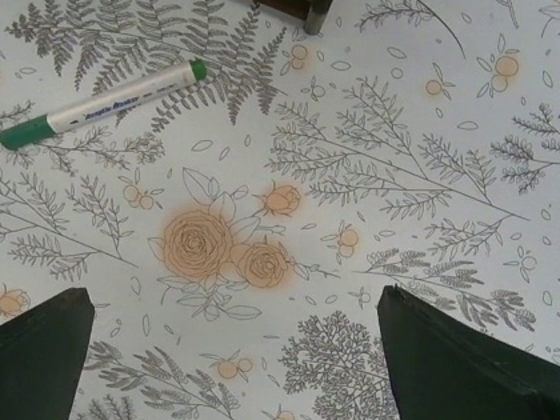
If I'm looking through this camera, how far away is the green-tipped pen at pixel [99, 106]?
Depth: 0.29 meters.
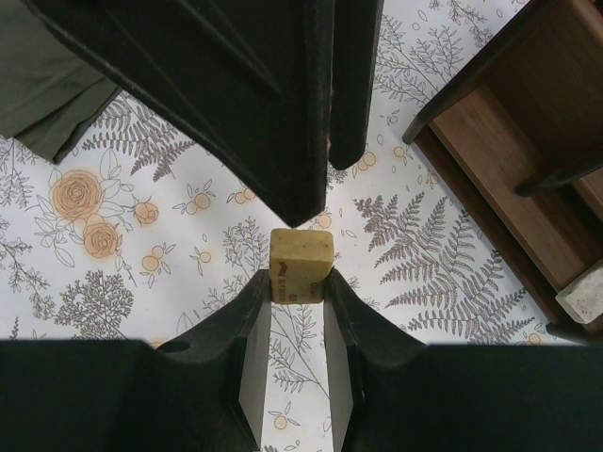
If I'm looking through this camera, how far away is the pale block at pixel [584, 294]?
Depth: 0.22 meters.
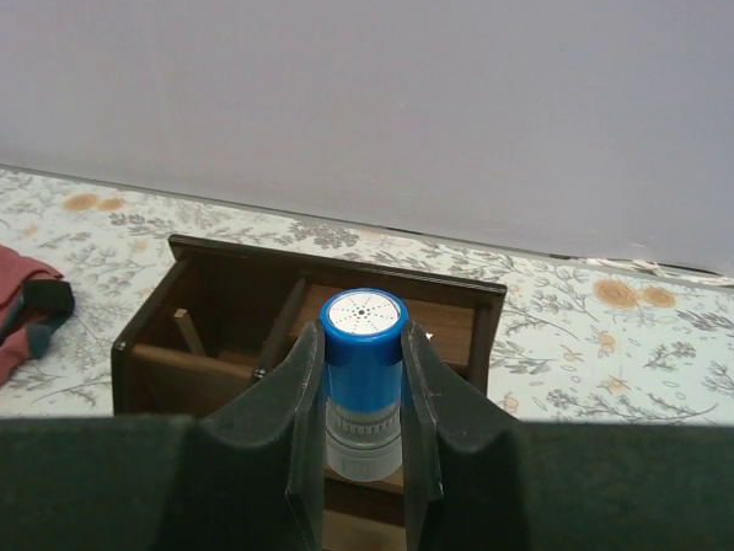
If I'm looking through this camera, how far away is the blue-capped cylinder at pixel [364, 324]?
Depth: 0.14 meters.
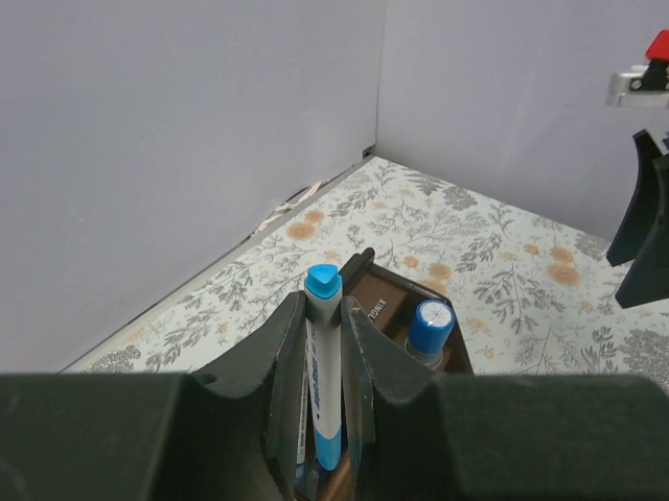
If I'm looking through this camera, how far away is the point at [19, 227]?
Depth: 0.36 meters.
